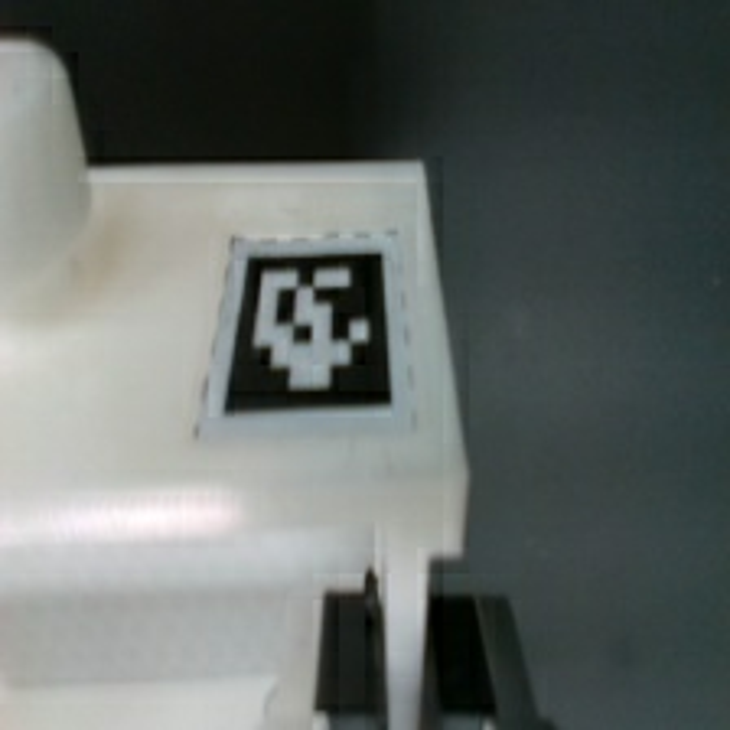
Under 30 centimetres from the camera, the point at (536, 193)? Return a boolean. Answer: true
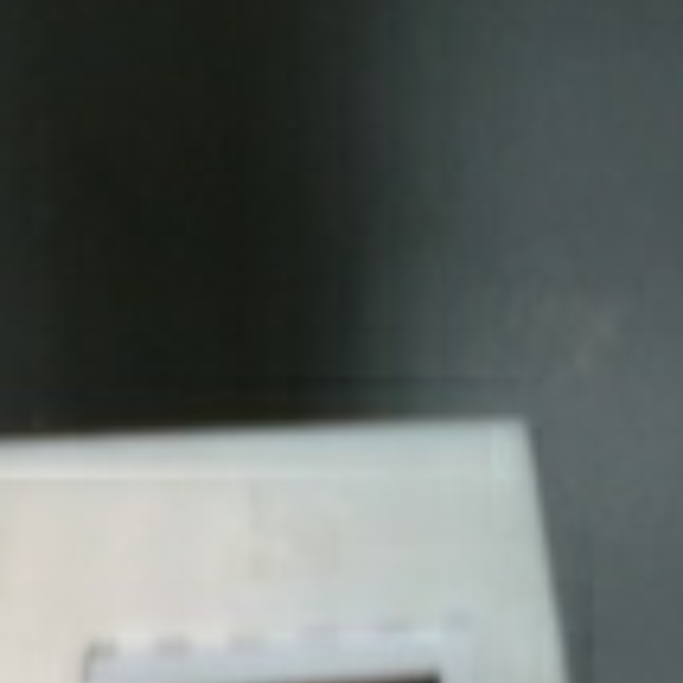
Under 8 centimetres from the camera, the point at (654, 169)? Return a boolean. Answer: false
